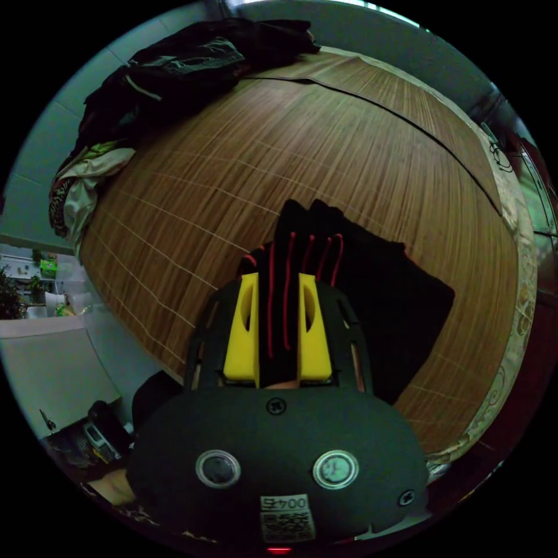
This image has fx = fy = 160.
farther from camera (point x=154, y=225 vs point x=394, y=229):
point x=154, y=225
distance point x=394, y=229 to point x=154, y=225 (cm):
37.1
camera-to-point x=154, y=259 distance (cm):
21.1
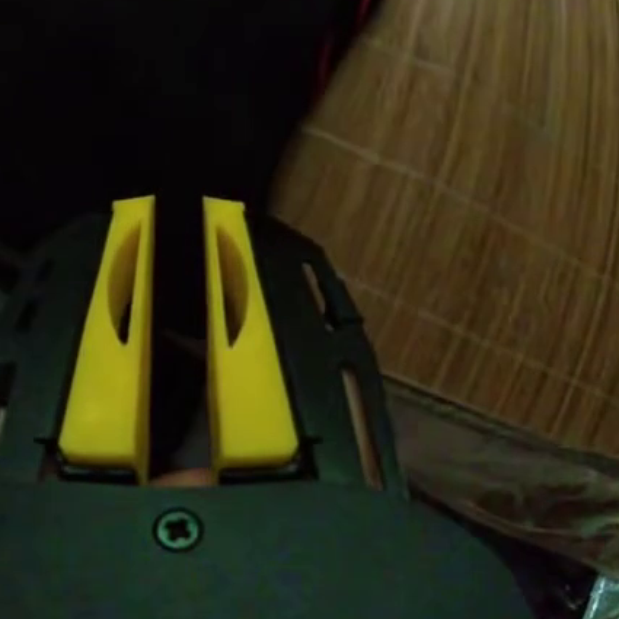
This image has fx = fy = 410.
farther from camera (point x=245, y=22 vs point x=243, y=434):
point x=245, y=22
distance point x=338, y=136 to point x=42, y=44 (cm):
15.8
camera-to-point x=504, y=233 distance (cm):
20.7
